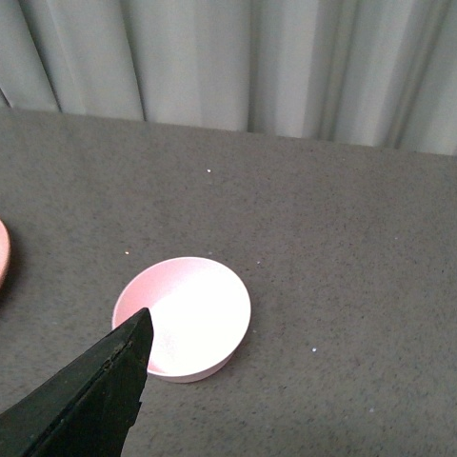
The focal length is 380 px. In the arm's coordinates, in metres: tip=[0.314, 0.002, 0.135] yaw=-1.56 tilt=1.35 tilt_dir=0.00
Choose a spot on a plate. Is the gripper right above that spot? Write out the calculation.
Plate: at (195, 297)
Where the gripper would land: below the image
Error right in the image ≈ -0.073 m
Error up in the image ≈ 0.182 m
Image right, in the arm's axes = (cos(yaw), sin(yaw)) = (cos(-1.56), sin(-1.56)) = (0.011, -1.000)
Image up, in the arm's axes = (-sin(yaw), cos(yaw)) = (1.000, 0.011)
Move = error right * image right + error up * image up = -0.073 * (0.011, -1.000) + 0.182 * (1.000, 0.011) = (0.181, 0.075) m
New position = tip + move = (0.314, 0.002) + (0.181, 0.075) = (0.495, 0.077) m
Length of the move = sqrt(0.181^2 + 0.075^2) = 0.196 m
Lined up (within 0.02 m)? 0.196 >= 0.02, so no
